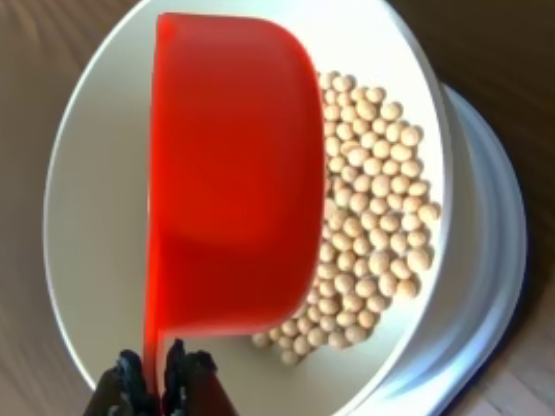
Seen from the camera, the scoop at pixel (231, 171) lies at a depth of 9.7 cm.
A string stretched from pixel (129, 84) to the scoop at pixel (231, 171) would measure 19.3 cm.
From the viewpoint of this photo, the beans at pixel (371, 223) is 25.6 cm away.
From the lens, pixel (262, 169) is about 9.9 cm away.
Comparing pixel (458, 283) and pixel (539, 34), the more distant object is pixel (539, 34).
The range from the camera to pixel (129, 84) is 27.6 cm.
